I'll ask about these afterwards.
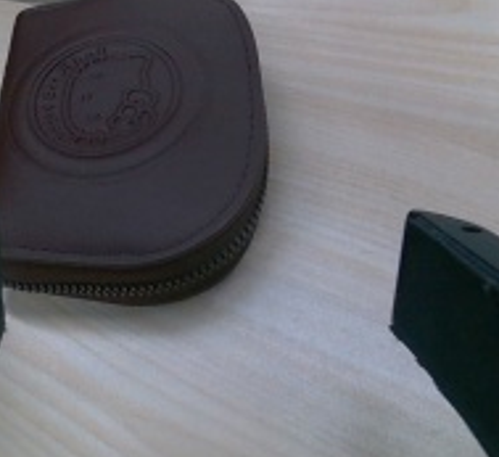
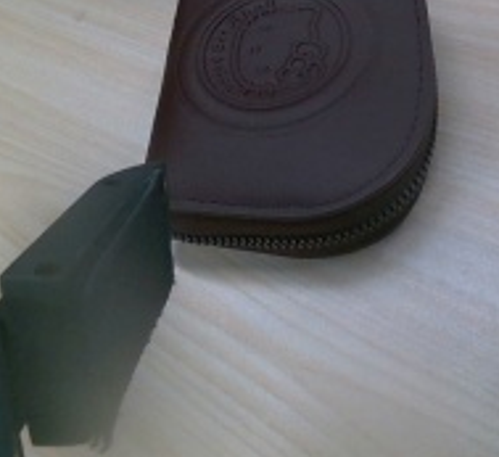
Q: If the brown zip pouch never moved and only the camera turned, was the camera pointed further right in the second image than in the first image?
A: no
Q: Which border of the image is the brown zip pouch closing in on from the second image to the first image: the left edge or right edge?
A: left edge
